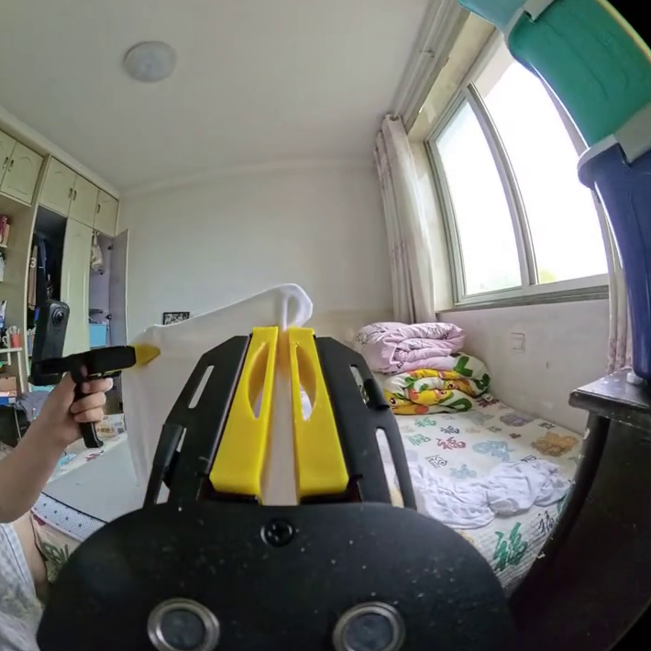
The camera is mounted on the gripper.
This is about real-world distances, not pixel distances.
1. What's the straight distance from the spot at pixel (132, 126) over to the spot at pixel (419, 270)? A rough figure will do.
13ft
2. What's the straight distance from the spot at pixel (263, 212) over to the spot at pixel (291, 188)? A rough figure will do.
2ft
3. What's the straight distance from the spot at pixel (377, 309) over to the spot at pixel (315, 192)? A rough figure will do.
6ft
